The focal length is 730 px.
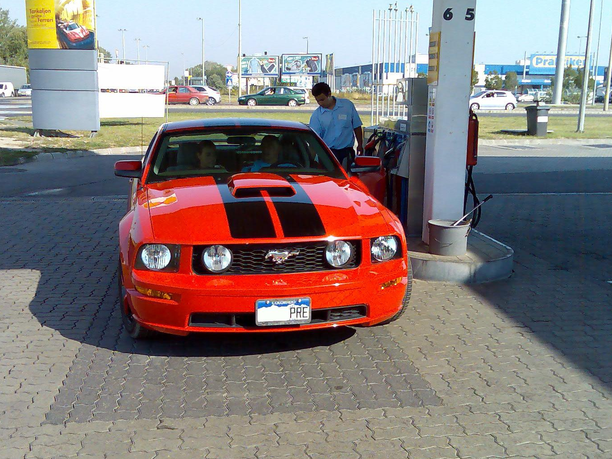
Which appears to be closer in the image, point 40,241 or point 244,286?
point 244,286

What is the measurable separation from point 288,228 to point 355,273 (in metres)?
0.53

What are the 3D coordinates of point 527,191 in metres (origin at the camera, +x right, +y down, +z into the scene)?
(3.97, -0.68, 13.11)

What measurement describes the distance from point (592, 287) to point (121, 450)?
4.81 meters

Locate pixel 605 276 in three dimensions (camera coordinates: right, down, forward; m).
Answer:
(2.95, 0.46, 7.19)

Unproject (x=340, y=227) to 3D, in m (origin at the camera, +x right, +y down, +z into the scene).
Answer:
(0.23, -0.01, 4.81)

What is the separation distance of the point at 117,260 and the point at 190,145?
2.01 m

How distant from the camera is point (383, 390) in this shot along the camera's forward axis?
14.5 feet

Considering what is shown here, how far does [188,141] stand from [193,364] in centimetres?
218

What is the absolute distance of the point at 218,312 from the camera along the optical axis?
4539 millimetres

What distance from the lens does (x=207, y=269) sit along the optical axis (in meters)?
4.58

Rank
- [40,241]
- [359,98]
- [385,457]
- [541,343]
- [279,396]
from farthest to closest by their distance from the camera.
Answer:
[359,98] → [40,241] → [541,343] → [279,396] → [385,457]

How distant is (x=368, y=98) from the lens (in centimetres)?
6430

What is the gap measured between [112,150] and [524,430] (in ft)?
58.7

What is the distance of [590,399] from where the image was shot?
14.0 feet

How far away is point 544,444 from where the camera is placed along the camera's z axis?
370 centimetres

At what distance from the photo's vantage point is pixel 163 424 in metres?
3.90

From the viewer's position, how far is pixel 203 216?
4830mm

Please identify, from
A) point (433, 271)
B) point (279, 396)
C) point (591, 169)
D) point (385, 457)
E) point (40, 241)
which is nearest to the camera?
point (385, 457)

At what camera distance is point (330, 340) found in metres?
5.32

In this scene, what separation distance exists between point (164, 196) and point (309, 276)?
1.43 metres

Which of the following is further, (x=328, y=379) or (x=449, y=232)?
(x=449, y=232)

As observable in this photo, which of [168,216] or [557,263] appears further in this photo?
[557,263]
